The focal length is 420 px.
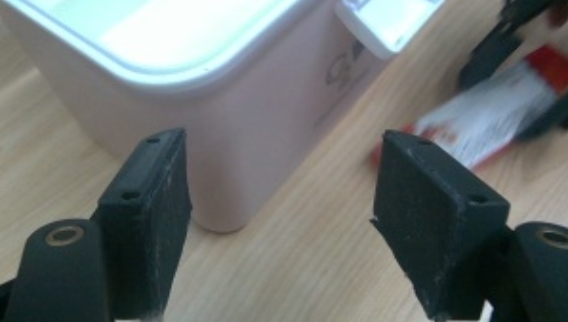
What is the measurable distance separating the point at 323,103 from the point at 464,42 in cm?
15.5

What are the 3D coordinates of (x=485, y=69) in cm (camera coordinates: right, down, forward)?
(11.6, -5.4, 25.0)

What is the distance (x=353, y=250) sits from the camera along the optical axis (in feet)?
0.751

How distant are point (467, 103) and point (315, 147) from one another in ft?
0.315

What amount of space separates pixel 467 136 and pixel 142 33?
0.186 meters

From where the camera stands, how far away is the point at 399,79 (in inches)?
11.62

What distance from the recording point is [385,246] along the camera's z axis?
0.230 meters

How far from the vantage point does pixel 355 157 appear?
26.1 cm

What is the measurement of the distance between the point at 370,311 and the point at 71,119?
0.754 ft

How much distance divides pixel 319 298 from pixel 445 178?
0.151m

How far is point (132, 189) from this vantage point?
74 millimetres

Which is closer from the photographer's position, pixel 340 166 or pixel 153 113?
pixel 153 113

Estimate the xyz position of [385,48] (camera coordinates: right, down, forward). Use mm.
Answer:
(41, -46, 170)

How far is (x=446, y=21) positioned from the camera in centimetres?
32.6

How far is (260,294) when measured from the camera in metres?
0.216

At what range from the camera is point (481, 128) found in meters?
0.248

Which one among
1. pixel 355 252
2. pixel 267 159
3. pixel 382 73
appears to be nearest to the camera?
pixel 267 159

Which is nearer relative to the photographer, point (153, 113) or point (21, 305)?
point (21, 305)

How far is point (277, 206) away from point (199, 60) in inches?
5.23

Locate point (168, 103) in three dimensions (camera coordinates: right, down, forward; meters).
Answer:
(-0.037, -0.018, 0.130)

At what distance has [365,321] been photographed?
210mm

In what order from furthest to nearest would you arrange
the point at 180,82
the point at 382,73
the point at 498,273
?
the point at 382,73 → the point at 180,82 → the point at 498,273

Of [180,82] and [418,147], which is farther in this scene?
[180,82]
